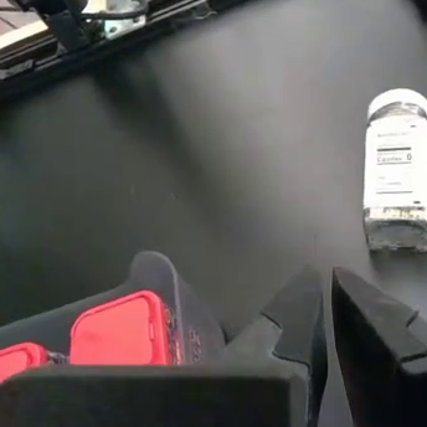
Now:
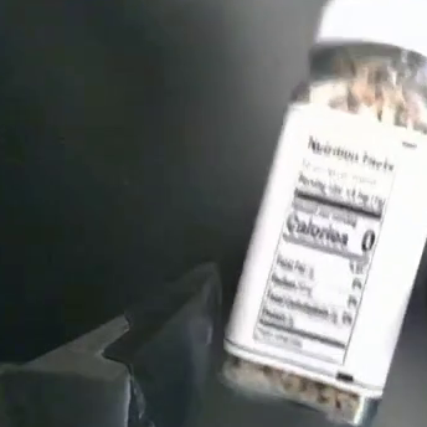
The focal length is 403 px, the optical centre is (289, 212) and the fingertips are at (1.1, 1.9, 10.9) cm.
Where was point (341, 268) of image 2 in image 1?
[402, 167]
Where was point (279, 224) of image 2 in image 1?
[375, 161]
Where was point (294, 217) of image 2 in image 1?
[379, 157]
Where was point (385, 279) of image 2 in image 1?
[420, 167]
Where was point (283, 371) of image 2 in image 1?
[390, 207]
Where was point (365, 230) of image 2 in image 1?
[407, 153]
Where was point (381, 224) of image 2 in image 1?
[412, 150]
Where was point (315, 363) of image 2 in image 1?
[402, 200]
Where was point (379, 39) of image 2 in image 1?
[391, 102]
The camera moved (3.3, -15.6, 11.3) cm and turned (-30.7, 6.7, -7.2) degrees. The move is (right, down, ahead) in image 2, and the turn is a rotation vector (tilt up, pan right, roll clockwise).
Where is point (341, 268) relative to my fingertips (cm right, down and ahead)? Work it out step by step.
Same point in image 1: (402, 167)
Lens distortion: small
With the camera's turn undone = (402, 167) rotated by (30.7, -6.7, 7.2) degrees = (392, -70)
Shift in y = -70 − 268 = -338 px
Pixels from centre = -70 − 212 = -282 px
Depth = (focal length × move down − pixels from centre × move ahead) / shift = (403 × (-15.6) − (-282) × 11.3) / (-338) = (-6286.8 − (-3186.6)) / (-338) = -3100.2 / (-338) = 9.2 cm
Right of the camera = (x − centre x) × depth / focal length = (341 − 289) × 9.2 / 403 = 1.2 cm
Down from the camera = (y − centre y) × depth / focal length = (268 − 212) × 9.2 / 403 = 1.3 cm
Offset = (right, down, depth) − fingertips = (1.2, 1.3, 9.2) − (1.1, 1.9, 10.9) = (0.1, -0.6, -1.7) cm
Between the fingers? maybe
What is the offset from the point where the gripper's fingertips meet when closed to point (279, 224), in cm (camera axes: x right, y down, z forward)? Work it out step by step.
Same point in image 1: (375, 161)
Lens distortion: small
With the camera's turn undone = (375, 161) rotated by (30.7, -6.7, 7.2) degrees = (363, -85)
Shift in y = -85 − 224 = -309 px
Pixels from centre = -85 − 212 = -297 px
Depth = (focal length × move down − pixels from centre × move ahead) / shift = (403 × (-15.6) − (-297) × 11.3) / (-309) = (-6286.8 − (-3356.1)) / (-309) = -2930.7 / (-309) = 9.5 cm
Right of the camera = (x − centre x) × depth / focal length = (279 − 289) × 9.5 / 403 = -0.2 cm
Down from the camera = (y − centre y) × depth / focal length = (224 − 212) × 9.5 / 403 = 0.3 cm
Offset = (right, down, depth) − fingertips = (-0.2, 0.3, 9.5) − (1.1, 1.9, 10.9) = (-1.3, -1.6, -1.4) cm
Between the fingers? no
